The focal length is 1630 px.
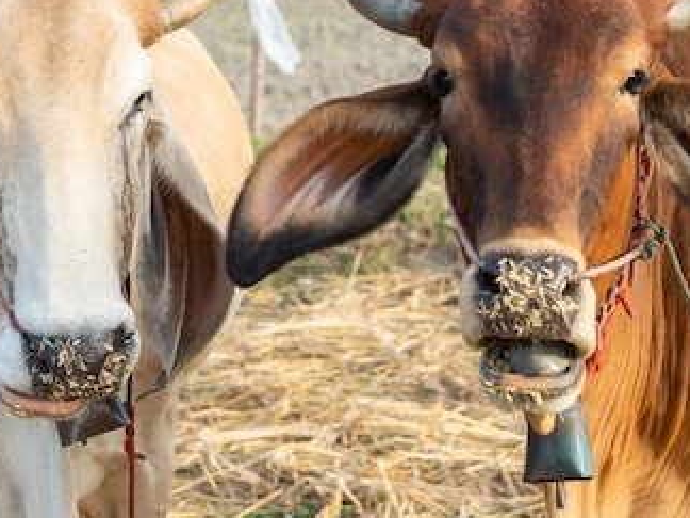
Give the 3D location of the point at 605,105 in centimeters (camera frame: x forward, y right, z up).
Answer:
(260, 42, 25)

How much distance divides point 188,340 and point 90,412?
42 centimetres

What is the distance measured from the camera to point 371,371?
560 centimetres

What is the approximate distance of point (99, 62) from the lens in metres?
2.93

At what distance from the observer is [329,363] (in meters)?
5.67

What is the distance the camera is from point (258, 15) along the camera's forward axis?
8.15m

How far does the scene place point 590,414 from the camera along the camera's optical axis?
9.64 ft

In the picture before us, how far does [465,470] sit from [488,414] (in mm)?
449

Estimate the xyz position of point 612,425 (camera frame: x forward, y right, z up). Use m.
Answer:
(3.03, 0.49, -0.31)

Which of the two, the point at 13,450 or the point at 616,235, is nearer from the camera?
the point at 616,235

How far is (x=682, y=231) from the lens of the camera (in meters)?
3.09

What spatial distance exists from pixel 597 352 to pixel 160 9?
43.6 inches

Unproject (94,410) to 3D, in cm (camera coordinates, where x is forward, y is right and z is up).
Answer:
(305, -47, -28)

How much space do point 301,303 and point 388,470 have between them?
5.33ft

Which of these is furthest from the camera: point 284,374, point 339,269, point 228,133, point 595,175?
point 339,269

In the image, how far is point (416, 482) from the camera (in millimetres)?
4678

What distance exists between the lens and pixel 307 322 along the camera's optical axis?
19.7 ft

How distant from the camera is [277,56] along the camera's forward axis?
803 cm

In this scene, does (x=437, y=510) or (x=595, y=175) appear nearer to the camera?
(x=595, y=175)

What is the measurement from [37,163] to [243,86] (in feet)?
28.3

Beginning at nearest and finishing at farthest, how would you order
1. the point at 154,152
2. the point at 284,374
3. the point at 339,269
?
the point at 154,152
the point at 284,374
the point at 339,269

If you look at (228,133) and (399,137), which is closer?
(399,137)

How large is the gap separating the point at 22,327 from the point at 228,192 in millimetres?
1378
